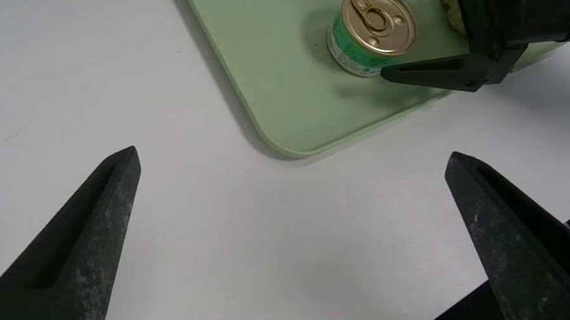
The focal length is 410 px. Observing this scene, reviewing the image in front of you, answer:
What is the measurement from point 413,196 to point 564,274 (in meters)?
0.248

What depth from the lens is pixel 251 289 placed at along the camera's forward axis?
262 mm

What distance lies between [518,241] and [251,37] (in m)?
0.276

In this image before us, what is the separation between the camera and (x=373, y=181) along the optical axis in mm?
319

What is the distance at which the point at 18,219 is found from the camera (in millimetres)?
236

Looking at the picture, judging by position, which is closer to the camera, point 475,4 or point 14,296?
point 14,296

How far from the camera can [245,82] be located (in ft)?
1.029

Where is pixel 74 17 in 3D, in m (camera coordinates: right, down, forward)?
(-0.153, -0.104, 0.295)

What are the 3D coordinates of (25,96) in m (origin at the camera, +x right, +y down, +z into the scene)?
(-0.171, -0.042, 0.263)

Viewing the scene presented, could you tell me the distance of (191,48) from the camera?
314 millimetres

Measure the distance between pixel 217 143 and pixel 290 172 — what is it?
56mm

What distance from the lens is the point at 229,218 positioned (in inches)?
10.81

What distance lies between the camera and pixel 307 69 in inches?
13.22

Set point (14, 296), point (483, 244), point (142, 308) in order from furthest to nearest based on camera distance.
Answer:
point (142, 308) → point (483, 244) → point (14, 296)

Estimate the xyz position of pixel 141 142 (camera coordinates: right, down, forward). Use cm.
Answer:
(-9.7, -1.2, 27.5)

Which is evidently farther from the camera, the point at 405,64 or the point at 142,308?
the point at 405,64

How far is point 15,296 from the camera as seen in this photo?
6.6cm

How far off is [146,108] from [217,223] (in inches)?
3.75

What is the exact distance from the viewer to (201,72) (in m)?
0.309

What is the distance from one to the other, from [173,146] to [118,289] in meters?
0.099

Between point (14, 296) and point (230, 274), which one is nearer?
point (14, 296)

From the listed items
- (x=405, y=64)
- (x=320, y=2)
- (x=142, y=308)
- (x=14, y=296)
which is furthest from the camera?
(x=320, y=2)

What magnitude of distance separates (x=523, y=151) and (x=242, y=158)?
25.7 centimetres
